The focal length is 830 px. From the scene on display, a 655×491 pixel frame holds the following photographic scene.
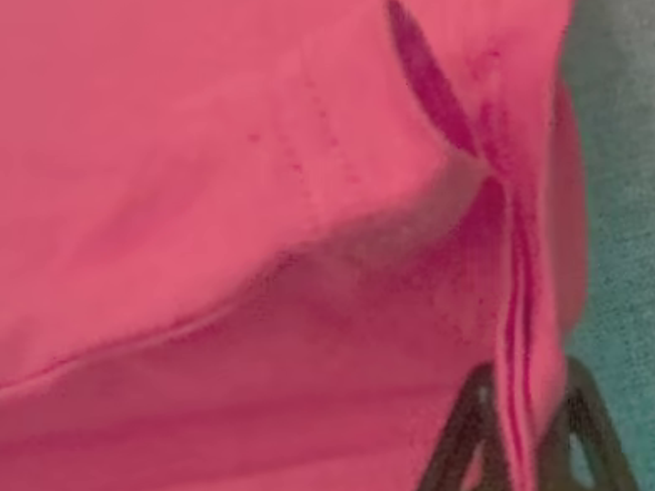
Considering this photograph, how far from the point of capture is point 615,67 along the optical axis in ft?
0.45

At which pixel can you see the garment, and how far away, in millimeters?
(32, 151), 175 millimeters

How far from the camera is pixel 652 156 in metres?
0.13

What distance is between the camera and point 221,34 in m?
0.17

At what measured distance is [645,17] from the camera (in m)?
0.14

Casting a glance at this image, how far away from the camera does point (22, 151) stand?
0.578 feet

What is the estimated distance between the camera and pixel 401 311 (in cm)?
12.8

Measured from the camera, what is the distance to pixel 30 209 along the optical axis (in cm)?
17.1

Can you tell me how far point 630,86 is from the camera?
13.6cm
